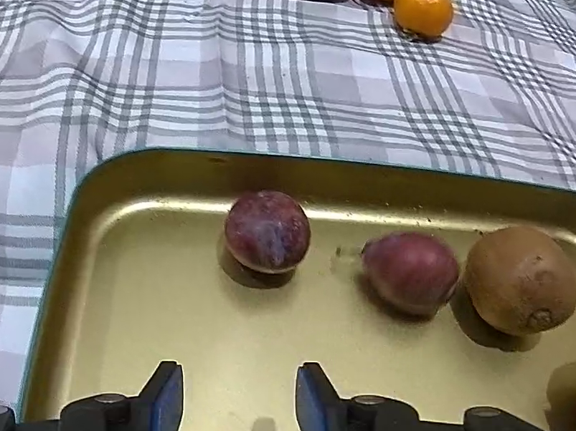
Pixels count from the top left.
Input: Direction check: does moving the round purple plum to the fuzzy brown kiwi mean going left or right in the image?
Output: right
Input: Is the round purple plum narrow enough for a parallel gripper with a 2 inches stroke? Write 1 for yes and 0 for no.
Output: 1
